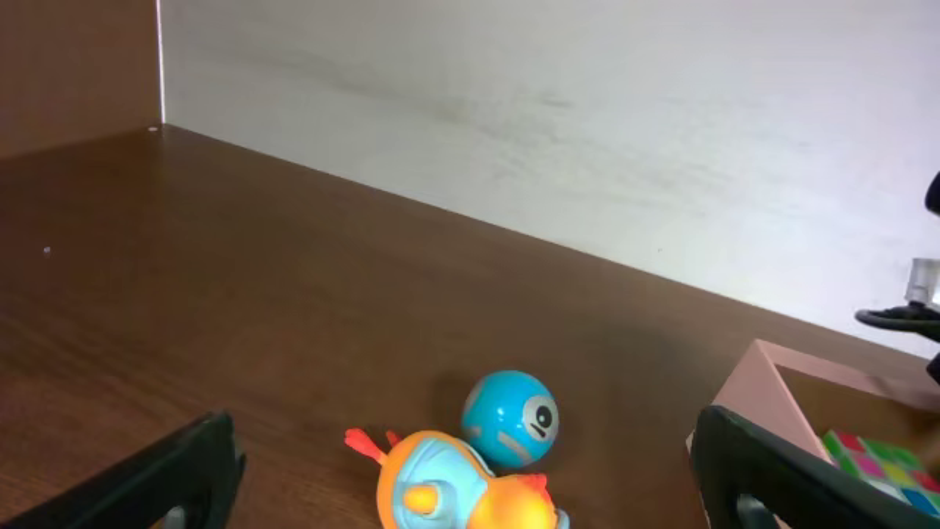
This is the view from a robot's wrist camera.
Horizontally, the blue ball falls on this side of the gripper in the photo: right
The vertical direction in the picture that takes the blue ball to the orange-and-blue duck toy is down.
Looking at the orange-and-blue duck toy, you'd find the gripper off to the right in this shot.
